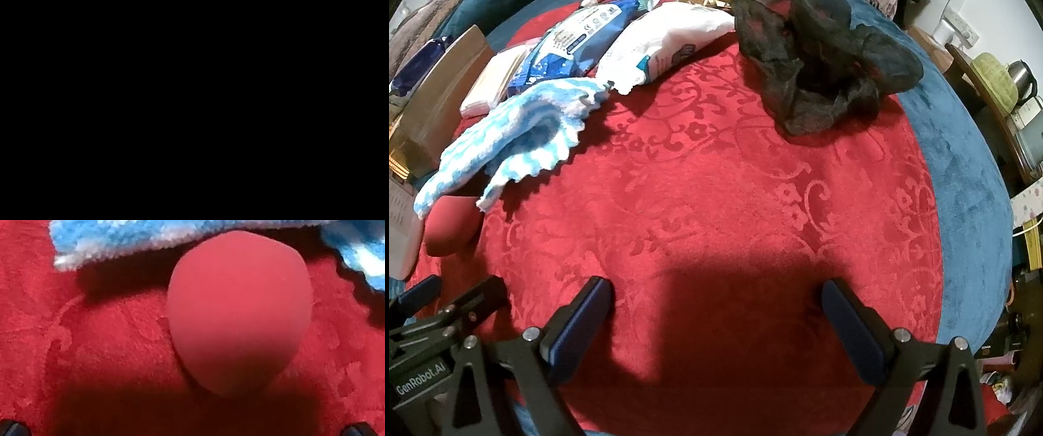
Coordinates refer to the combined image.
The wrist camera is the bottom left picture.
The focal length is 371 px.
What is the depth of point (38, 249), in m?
0.112
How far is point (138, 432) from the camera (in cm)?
9.7
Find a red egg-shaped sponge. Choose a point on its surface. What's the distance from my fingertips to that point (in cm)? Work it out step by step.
Where the fingertips would meet: pixel (187, 416), depth ≈ 13.1 cm
Red egg-shaped sponge: pixel (241, 316), depth ≈ 8.3 cm
Forward = object depth - fingertip depth = 8.3 - 13.1 = -4.8 cm
Right of the fingertips ≈ 1.2 cm
Down from the fingertips ≈ -3.5 cm
Straight-line distance = √(forward² + right² + down²) = √((-4.8)² + 1.2² + (-3.5)²) = 6.1 cm
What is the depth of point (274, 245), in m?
0.086
